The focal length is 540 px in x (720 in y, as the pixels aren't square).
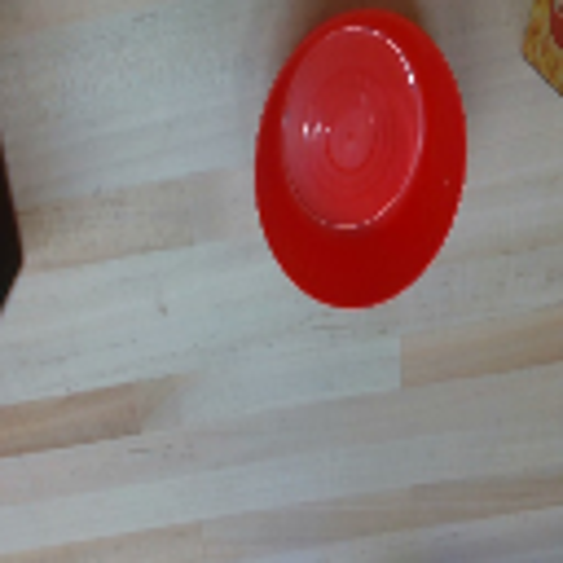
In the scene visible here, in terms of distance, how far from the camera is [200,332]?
380mm

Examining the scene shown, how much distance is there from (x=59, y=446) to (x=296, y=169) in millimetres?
243

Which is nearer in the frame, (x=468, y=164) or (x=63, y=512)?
(x=468, y=164)

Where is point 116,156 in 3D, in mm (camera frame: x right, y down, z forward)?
(-100, -56, 331)

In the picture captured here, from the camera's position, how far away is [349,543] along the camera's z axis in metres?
0.463

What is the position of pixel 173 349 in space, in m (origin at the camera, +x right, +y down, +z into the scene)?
(-0.077, 0.037, 0.385)

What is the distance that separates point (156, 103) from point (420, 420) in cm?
25.7

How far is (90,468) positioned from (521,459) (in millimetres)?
337

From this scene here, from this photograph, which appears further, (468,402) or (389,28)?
(468,402)

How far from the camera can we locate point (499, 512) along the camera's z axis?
454 mm

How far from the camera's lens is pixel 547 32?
0.975 feet

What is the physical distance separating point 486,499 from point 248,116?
305mm

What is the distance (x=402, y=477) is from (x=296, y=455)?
87mm

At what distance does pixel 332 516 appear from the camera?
0.451m

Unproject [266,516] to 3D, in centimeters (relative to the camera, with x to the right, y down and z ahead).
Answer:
(-1.3, 14.6, 44.9)

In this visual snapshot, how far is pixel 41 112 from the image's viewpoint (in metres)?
0.320

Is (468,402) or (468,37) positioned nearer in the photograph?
(468,37)

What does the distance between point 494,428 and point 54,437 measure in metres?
0.334

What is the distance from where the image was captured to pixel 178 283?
0.365 m

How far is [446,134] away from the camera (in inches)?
12.29

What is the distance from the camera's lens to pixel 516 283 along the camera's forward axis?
0.372 meters
